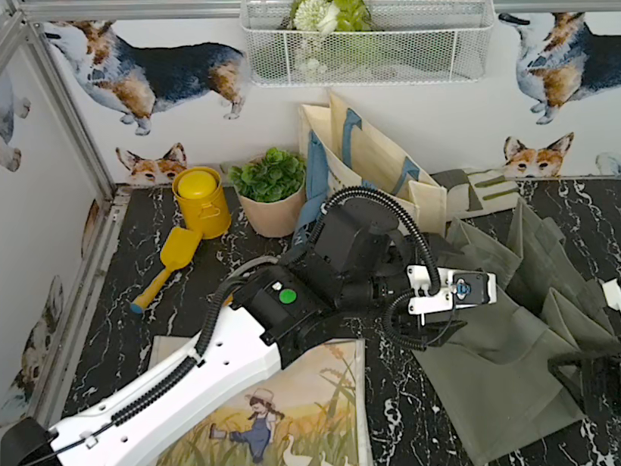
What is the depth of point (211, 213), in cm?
108.8
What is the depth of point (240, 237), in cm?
115.4
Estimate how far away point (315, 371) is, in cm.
91.7
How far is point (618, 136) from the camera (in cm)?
120.2
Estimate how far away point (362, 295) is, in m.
0.572
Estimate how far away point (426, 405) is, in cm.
92.0
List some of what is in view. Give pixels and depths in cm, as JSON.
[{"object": "yellow-handled canvas bag", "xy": [304, 437], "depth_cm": 85.0}, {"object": "green succulent plant", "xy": [277, 175], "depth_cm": 105.0}]
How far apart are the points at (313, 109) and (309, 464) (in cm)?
60.9
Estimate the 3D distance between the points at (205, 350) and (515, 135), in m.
0.915
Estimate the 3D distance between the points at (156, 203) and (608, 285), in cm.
93.2
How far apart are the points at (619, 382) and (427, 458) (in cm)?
38.2
